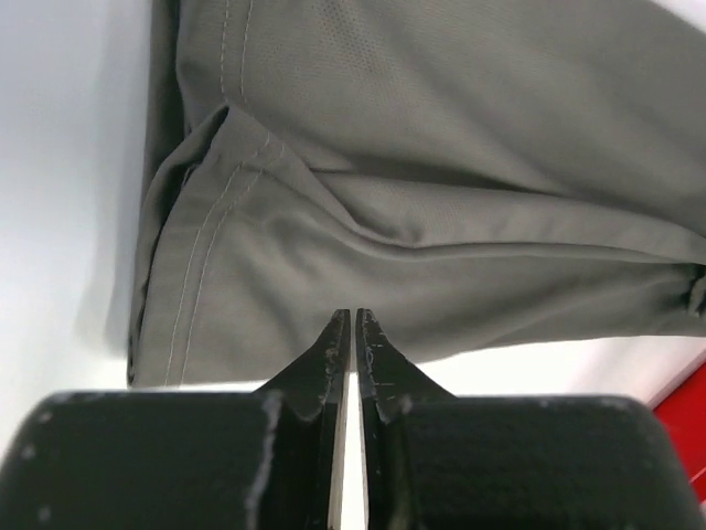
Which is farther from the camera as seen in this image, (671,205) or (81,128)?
(671,205)

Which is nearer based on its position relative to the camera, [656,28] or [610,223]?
[656,28]

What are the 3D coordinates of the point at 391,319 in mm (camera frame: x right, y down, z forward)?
(19, 29, 231)

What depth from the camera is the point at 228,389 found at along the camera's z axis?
0.206 m

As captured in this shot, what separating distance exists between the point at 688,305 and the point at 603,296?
13.0 centimetres

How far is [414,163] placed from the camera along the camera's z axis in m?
0.178

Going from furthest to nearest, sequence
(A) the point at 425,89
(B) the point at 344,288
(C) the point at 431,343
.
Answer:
(C) the point at 431,343, (B) the point at 344,288, (A) the point at 425,89

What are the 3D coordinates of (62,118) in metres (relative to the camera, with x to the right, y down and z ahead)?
(-0.086, -0.043, 0.124)

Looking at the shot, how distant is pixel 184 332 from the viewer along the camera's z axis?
0.178m

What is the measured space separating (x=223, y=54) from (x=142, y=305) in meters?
0.097

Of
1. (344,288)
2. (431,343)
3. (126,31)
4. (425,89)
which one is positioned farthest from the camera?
(431,343)

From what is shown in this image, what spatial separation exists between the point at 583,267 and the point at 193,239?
0.781 feet

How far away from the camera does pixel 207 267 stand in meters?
0.167

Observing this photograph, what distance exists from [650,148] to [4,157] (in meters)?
0.289

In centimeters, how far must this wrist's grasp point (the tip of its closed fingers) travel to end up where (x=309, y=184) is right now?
4.9

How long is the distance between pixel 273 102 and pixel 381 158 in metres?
0.049

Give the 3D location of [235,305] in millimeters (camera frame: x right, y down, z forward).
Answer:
(-52, 17, 183)

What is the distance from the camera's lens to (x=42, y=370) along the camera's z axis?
0.169 meters

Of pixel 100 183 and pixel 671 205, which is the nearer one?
pixel 100 183

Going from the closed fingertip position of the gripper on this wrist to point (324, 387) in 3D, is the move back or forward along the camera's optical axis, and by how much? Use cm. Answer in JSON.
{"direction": "back", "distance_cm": 6.8}

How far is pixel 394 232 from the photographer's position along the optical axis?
6.99 inches

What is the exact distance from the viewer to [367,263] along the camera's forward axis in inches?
7.93

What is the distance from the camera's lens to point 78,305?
6.27 inches

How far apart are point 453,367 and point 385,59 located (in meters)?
0.207

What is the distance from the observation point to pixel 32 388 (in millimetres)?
171

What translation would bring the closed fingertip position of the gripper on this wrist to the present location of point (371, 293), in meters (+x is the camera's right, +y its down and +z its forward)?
(0.009, -0.004, 0.063)

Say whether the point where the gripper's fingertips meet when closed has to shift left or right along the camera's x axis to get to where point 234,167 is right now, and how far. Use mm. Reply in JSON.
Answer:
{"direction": "left", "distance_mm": 38}
